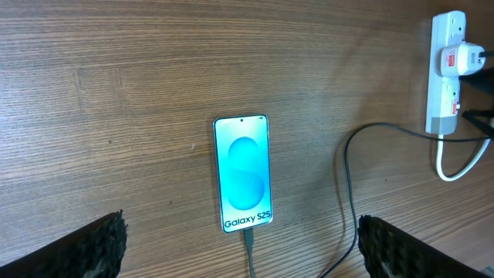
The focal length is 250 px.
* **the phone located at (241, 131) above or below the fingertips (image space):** above
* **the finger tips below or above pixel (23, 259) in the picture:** above
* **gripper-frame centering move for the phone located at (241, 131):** 0.3 inches to the left, 2.1 inches down
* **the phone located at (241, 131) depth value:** 12.0 inches
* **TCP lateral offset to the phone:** 0.3 inches to the left
